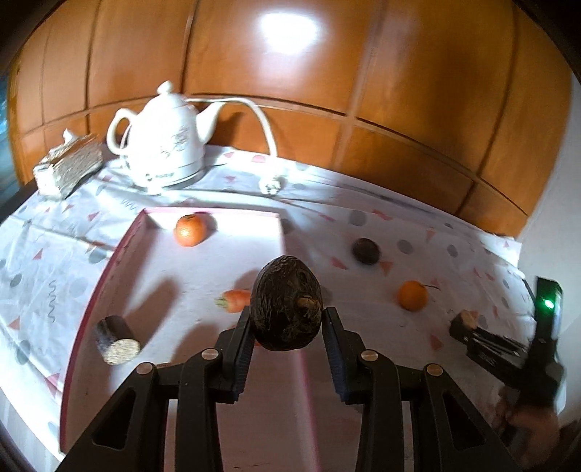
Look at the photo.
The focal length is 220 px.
Range to the pink-rimmed tray at <108, 271> in cm? Reply in plain English.
17.2 cm.
Seen from the camera, which is farther off, the dark wrinkled fruit at <286, 303> or the orange citrus fruit at <190, 230>? Reply in plain English.
The orange citrus fruit is further.
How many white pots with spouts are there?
One
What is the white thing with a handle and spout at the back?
A teapot or kettle
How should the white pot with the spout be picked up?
Grip it by its handle and keep it upright.
